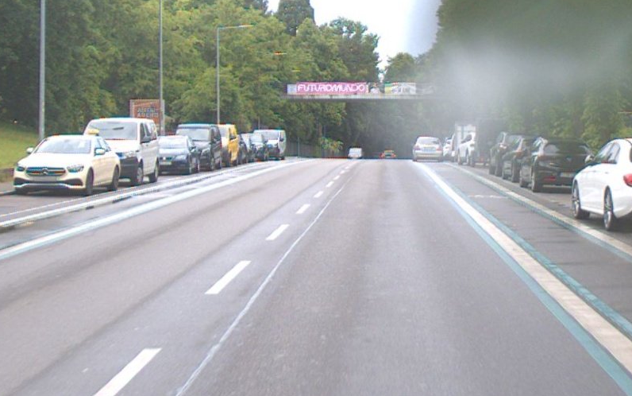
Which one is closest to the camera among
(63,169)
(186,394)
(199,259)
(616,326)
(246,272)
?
(186,394)

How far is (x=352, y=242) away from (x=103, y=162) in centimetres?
1797

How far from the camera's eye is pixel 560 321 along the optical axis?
10.2m

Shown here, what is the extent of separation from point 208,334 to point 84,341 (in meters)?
0.89

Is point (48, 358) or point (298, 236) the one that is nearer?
point (48, 358)

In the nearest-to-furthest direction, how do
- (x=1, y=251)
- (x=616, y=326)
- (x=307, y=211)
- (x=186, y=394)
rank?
(x=186, y=394)
(x=616, y=326)
(x=1, y=251)
(x=307, y=211)

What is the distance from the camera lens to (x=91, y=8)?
55743 mm

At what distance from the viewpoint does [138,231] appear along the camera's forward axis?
1987cm

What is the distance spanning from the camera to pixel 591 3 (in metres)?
41.6

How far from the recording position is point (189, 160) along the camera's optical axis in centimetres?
4967

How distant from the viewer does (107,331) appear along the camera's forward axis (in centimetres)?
995

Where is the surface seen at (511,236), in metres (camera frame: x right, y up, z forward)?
(2.81, -0.53, 18.35)

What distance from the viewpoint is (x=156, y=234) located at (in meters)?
19.0

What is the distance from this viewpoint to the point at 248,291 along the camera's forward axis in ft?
39.6

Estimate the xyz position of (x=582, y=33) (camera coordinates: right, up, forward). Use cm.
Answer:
(882, 517, 4184)

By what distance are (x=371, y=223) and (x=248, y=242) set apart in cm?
342

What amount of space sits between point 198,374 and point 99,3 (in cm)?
5277

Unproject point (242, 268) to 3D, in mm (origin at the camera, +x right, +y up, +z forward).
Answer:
(-782, -719, 14007)

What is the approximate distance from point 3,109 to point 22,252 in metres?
54.0

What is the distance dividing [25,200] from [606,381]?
23.2 metres

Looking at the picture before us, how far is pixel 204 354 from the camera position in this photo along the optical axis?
888 centimetres

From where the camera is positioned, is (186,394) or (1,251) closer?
(186,394)

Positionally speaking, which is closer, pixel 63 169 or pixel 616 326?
pixel 616 326
